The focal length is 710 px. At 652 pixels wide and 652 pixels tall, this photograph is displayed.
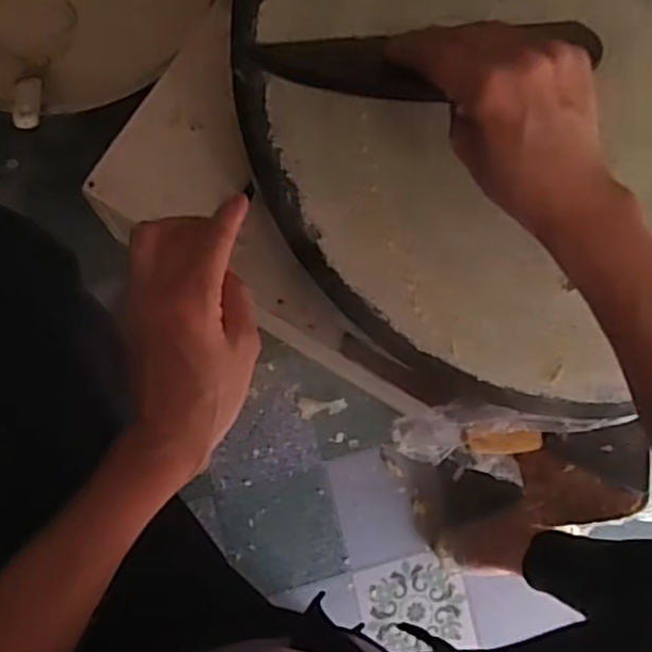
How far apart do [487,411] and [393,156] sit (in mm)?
272

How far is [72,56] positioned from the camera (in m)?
0.788

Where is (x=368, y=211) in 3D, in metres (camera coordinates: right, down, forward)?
(0.029, -0.077, 0.478)

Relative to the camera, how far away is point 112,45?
0.803 meters

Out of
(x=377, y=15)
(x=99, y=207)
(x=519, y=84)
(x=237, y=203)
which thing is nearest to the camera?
(x=519, y=84)

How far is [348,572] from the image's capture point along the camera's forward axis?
2.954 feet

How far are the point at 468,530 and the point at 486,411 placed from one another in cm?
37.8

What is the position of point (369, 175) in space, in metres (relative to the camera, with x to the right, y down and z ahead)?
(0.030, -0.101, 0.477)

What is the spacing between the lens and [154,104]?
2.119 feet

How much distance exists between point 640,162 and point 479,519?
589mm

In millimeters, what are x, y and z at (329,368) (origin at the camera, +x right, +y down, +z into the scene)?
(4, 54, 903)

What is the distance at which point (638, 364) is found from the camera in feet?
1.166

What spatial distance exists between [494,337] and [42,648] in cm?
32.8

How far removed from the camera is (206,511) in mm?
879

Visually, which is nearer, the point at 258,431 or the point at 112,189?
the point at 112,189

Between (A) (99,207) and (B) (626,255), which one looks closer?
(B) (626,255)

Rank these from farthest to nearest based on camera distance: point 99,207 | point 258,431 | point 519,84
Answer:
point 258,431
point 99,207
point 519,84

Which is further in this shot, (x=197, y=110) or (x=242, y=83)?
(x=197, y=110)

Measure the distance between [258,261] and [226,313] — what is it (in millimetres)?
258

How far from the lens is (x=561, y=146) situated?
0.343 m

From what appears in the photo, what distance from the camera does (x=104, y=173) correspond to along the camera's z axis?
0.642 m

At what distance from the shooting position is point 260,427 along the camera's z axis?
35.12 inches

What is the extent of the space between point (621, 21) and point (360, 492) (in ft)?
2.021
